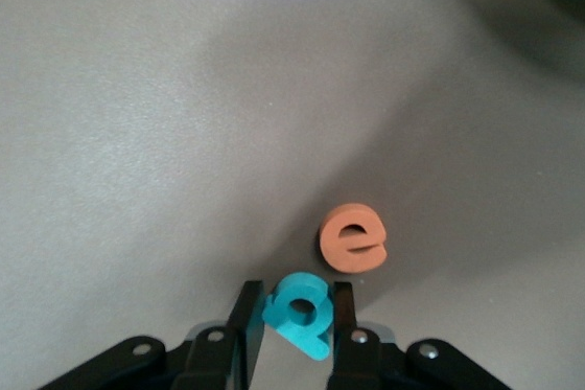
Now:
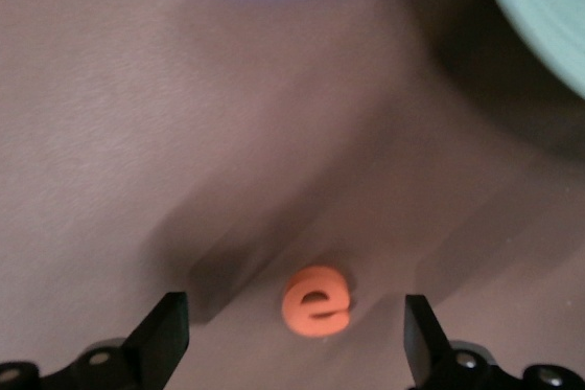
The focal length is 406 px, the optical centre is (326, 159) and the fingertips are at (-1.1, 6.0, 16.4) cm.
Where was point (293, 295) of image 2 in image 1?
[330, 230]
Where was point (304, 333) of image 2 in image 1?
[343, 267]
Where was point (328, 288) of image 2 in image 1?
[363, 221]
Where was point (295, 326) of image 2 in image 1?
[334, 261]
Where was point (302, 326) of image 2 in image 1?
[342, 260]
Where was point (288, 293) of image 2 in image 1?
[325, 228]
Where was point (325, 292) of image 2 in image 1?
[360, 225]
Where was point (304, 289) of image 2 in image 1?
[340, 223]
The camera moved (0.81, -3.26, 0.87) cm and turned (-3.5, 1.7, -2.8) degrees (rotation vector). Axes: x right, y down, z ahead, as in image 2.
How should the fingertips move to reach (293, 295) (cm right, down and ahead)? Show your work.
Match in image 1: (330, 230)
Lens distortion: small
With the camera's turn undone = (330, 230) rotated by (3.5, -1.7, 2.8) degrees = (315, 205)
Disparity in y = 205 - 295 = -90 px
Pixels from centre = 205 - 159 = 46 px
Depth = (focal length * move down - pixels from centre * move ahead) / disparity = (406 * (-3.26) - 46 * 0.87) / (-90) = (-1323.56 - 40.02) / (-90) = -1363.58 / (-90) = 15.2 cm
Right of the camera = (x - centre x) * depth / focal length = (293 - 326) * 15.2 / 406 = -1.2 cm
Down from the camera = (y - centre y) * depth / focal length = (295 - 159) * 15.2 / 406 = 5.1 cm
Offset = (right, down, depth) - fingertips = (-1.2, 5.1, 15.2) - (-1.1, 6.0, 16.4) = (-0.1, -0.9, -1.2) cm
Between the fingers? maybe
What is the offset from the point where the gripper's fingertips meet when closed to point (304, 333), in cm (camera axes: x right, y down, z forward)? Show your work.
Match in image 1: (343, 267)
Lens distortion: small
With the camera's turn undone = (343, 267) rotated by (3.5, -1.7, 2.8) degrees = (326, 241)
Disparity in y = 241 - 333 = -92 px
Pixels from centre = 241 - 159 = 82 px
Depth = (focal length * move down - pixels from centre * move ahead) / disparity = (406 * (-3.26) - 82 * 0.87) / (-92) = (-1323.56 - 71.34) / (-92) = -1394.9 / (-92) = 15.2 cm
Right of the camera = (x - centre x) * depth / focal length = (304 - 326) * 15.2 / 406 = -0.8 cm
Down from the camera = (y - centre y) * depth / focal length = (333 - 159) * 15.2 / 406 = 6.5 cm
Offset = (right, down, depth) - fingertips = (-0.8, 6.5, 15.2) - (-1.1, 6.0, 16.4) = (0.3, 0.5, -1.2) cm
Between the fingers? yes
